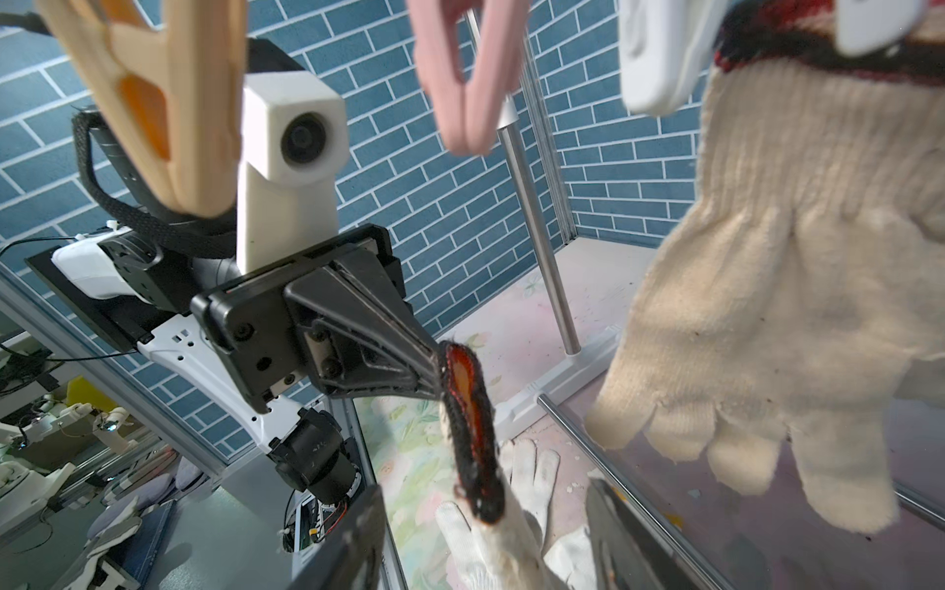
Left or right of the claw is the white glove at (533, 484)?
right
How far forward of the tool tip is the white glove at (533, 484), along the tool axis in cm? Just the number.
21.7
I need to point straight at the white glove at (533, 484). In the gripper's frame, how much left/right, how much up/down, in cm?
right 6.8 and down 28.6
